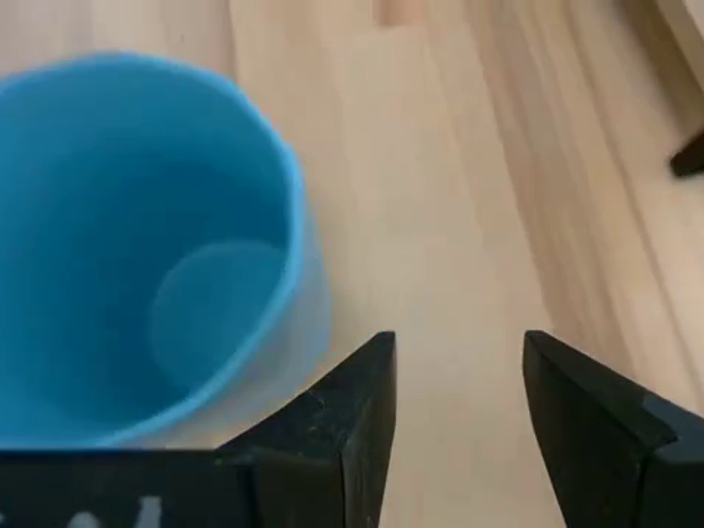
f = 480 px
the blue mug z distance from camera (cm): 17.1
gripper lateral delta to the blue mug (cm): left: 11.1
